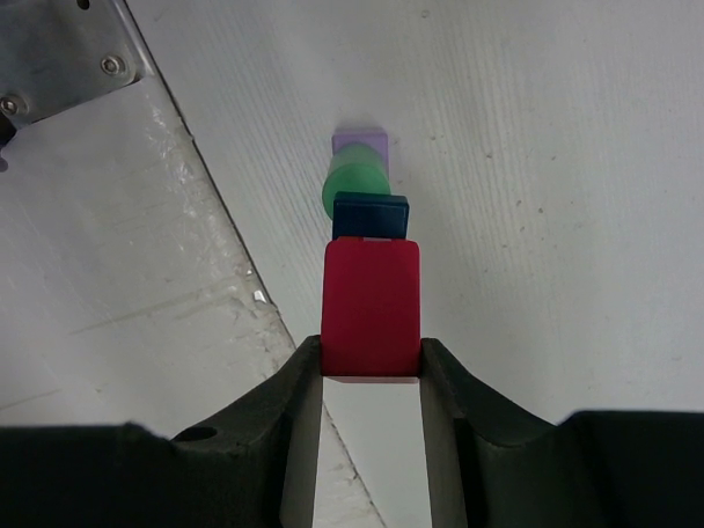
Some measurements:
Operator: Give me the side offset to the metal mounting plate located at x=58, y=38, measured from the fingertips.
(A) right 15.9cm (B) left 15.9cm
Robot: B
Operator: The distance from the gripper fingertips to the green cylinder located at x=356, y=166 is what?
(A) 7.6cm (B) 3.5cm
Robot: A
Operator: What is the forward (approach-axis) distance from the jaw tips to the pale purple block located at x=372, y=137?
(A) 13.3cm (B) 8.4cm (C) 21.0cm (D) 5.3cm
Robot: A
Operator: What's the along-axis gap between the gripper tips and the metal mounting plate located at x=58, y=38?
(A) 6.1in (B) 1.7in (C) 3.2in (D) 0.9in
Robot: A
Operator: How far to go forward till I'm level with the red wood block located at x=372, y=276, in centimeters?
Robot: 0.9cm
